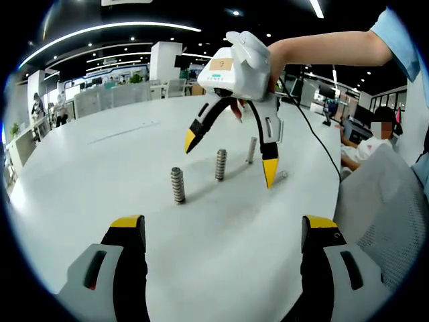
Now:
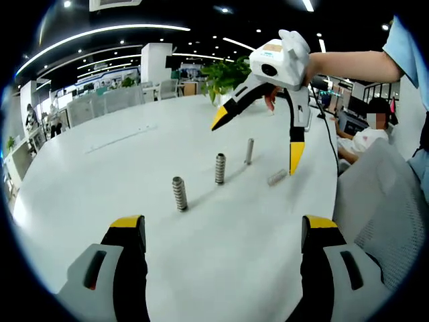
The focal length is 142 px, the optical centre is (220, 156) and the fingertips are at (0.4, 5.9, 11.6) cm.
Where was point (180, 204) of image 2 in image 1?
[178, 196]
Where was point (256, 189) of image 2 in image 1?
[256, 188]
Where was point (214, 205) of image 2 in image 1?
[213, 200]
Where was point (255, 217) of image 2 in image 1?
[253, 215]
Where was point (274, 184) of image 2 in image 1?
[275, 184]
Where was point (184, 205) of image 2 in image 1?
[182, 198]
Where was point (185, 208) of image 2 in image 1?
[182, 200]
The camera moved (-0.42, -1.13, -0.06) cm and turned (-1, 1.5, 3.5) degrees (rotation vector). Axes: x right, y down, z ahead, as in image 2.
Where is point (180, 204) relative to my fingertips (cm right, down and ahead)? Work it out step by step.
Same point in image 1: (178, 196)
Lens distortion: small
Corrected for the turn = (178, 196) rotated by (1, -1.5, -3.5) degrees = (177, 196)
Shift in y = 196 - 204 = -8 px, too small to triangulate
Depth: about 18.5 cm
Right of the camera: about -5.5 cm
Down from the camera: about 6.6 cm
From the fingertips = (right, down, depth) - fingertips = (-5.5, 6.6, 18.5) - (0.4, 5.9, 11.6) = (-5.9, 0.7, 6.9) cm
Is that point where the fingertips would close? no
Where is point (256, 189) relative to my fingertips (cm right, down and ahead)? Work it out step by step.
Same point in image 1: (256, 188)
Lens distortion: small
Corrected for the turn = (256, 188) rotated by (1, -1.5, -3.5) degrees = (254, 183)
Shift in y = 183 - 189 = -6 px, too small to triangulate
Depth: about 23.9 cm
Right of the camera: about 6.3 cm
Down from the camera: about 5.7 cm
From the fingertips = (right, down, depth) - fingertips = (6.3, 5.7, 23.9) - (0.4, 5.9, 11.6) = (5.9, -0.2, 12.3) cm
Is that point where the fingertips would close? no
